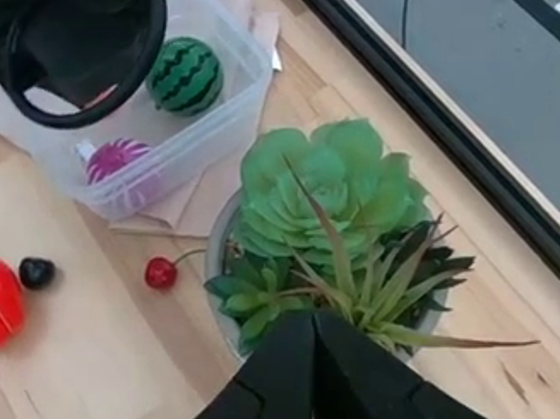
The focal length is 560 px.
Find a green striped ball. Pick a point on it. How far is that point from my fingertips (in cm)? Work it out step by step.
Where the fingertips would meet: at (319, 334), depth ≈ 10.9 cm
Green striped ball: at (185, 81), depth ≈ 41.7 cm
Ahead = object depth - fingertip depth = 41.7 - 10.9 = 30.8 cm
Right of the fingertips ≈ -7.0 cm
Down from the fingertips ≈ -13.7 cm
Distance = √(ahead² + right² + down²) = √(30.8² + (-7.0)² + (-13.7)²) = 34.4 cm
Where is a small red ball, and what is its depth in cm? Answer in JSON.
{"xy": [161, 272], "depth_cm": 40.6}
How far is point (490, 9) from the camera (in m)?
1.53
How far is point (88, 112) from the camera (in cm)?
26.3
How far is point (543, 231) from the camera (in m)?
0.42
